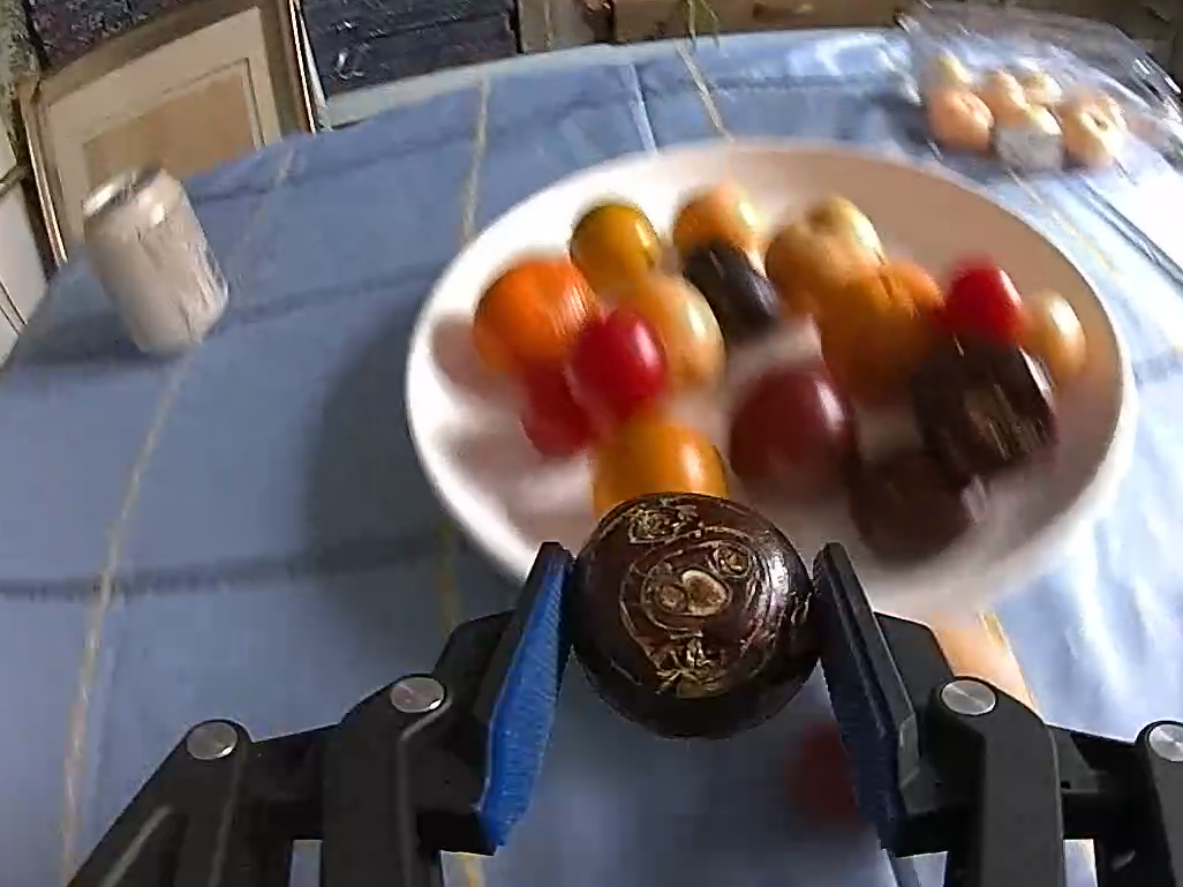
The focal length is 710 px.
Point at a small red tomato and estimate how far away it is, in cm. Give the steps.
Position in the image: (618, 359)
Opposite edges: (573, 394), (658, 338)
Apparent span = √((658 - 573)² + (394 - 338)²) = 102 px
Actual span ≈ 3.0 cm
Depth = focal length · actual span / apparent span = 710 · 3.0 / 102 = 20.9 cm
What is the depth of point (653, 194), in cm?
32.6
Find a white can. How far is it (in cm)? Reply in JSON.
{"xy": [144, 239], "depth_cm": 26.4}
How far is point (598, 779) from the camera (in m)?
0.165
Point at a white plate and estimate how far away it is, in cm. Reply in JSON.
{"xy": [515, 500], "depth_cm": 21.5}
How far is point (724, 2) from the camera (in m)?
1.149
